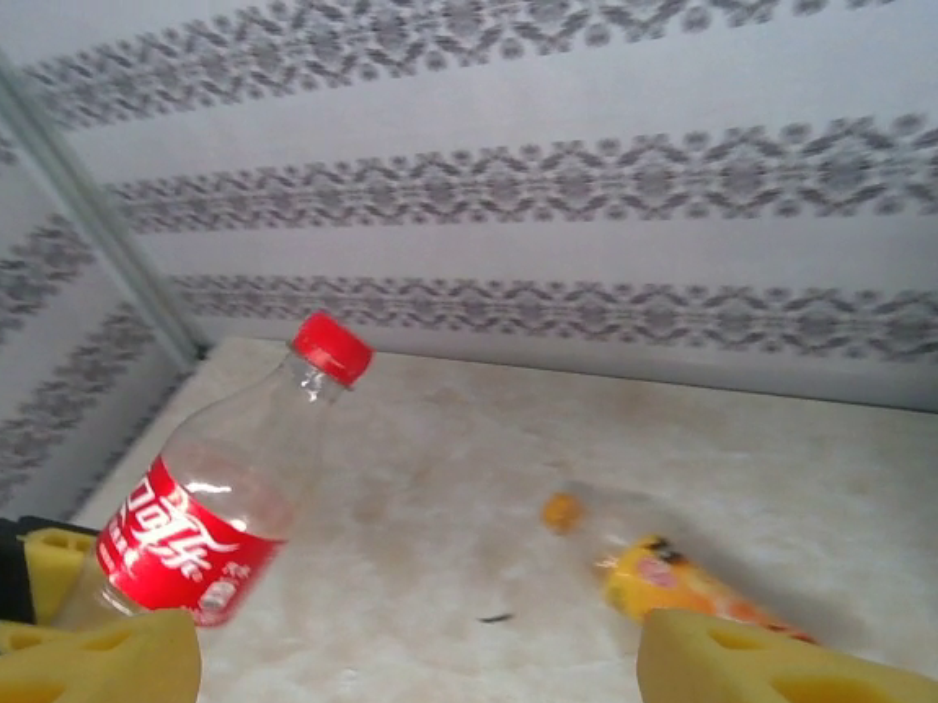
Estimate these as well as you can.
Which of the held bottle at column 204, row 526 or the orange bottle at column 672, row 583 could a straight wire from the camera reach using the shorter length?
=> The held bottle.
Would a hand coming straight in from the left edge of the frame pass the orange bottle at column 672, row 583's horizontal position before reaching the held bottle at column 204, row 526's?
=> No.
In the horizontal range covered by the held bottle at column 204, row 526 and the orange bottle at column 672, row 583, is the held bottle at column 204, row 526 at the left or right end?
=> Left.
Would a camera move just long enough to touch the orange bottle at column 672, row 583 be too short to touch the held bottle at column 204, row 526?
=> No.
